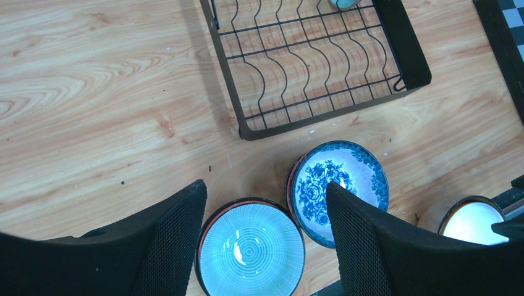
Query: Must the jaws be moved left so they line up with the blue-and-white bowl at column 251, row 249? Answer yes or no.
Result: yes
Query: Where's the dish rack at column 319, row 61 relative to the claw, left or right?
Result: right
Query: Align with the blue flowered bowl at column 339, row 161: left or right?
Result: right
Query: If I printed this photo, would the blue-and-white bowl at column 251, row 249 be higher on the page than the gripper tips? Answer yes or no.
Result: no
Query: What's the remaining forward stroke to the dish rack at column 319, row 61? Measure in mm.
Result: 303 millimetres
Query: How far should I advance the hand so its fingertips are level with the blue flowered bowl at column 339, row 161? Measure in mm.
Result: 123 millimetres
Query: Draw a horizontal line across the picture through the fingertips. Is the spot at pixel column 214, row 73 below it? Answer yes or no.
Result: no
